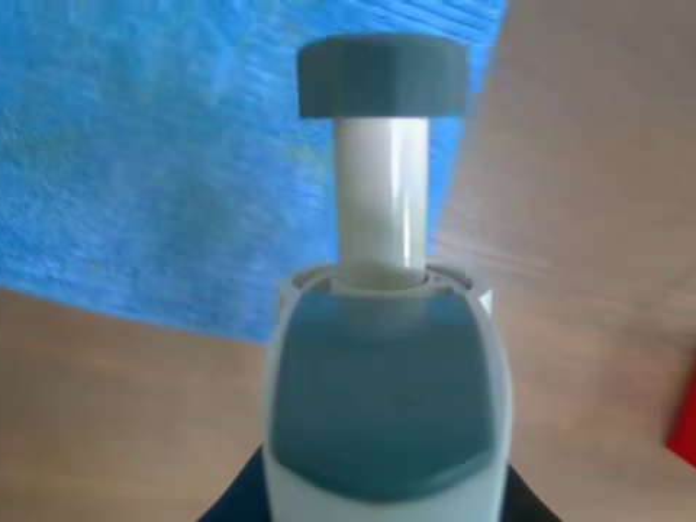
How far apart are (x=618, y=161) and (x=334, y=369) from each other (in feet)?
1.050

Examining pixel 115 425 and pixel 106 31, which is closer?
pixel 106 31

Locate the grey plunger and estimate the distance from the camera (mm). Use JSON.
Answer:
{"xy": [383, 76], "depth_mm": 61}

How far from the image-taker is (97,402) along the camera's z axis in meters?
0.278

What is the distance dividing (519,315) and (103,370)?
0.262 m

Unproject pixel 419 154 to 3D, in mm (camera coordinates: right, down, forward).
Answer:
(11, -16, 68)

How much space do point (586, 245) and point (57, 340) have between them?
335mm

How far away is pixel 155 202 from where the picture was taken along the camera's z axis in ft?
0.867

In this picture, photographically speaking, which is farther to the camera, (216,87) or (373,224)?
(216,87)

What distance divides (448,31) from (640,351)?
0.262 metres

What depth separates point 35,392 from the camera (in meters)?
0.272

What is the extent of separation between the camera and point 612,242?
0.318 metres

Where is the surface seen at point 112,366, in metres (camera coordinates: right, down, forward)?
(-0.136, 0.061, 0.276)

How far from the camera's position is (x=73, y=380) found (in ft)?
0.899

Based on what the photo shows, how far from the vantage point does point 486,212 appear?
0.300 meters

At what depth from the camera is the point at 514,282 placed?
310 millimetres

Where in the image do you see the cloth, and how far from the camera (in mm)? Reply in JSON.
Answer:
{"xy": [126, 145], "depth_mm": 257}

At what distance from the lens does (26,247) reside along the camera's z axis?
25.8cm

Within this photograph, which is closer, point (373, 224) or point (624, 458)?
point (373, 224)
